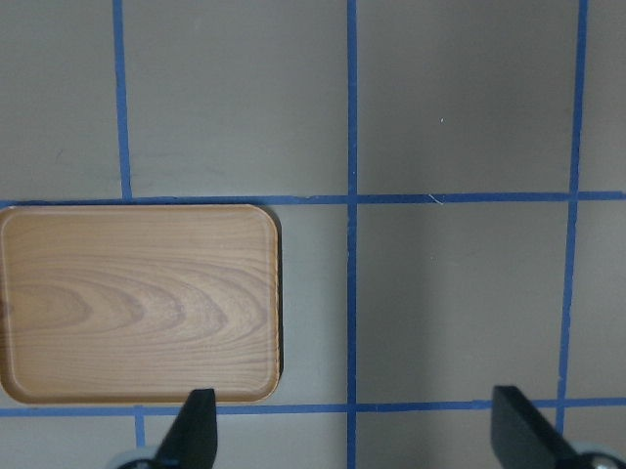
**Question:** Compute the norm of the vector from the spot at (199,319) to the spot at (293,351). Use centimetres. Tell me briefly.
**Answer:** Taking depth into account, the spot at (199,319) and the spot at (293,351) are 11.2 centimetres apart.

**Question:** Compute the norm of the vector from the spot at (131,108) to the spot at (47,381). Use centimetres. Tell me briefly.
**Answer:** Taking depth into account, the spot at (131,108) and the spot at (47,381) are 31.9 centimetres apart.

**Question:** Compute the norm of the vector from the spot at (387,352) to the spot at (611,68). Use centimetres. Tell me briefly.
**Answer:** Taking depth into account, the spot at (387,352) and the spot at (611,68) are 39.2 centimetres apart.

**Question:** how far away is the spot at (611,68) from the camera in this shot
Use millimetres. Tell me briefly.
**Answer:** Looking through the camera, the spot at (611,68) is about 484 millimetres away.

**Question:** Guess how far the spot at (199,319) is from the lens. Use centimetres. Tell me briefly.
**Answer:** Seen from the camera, the spot at (199,319) lies at a depth of 50.4 centimetres.

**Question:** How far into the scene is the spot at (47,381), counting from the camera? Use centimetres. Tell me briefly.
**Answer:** Along the camera's viewing axis, the spot at (47,381) is 50.9 centimetres out.

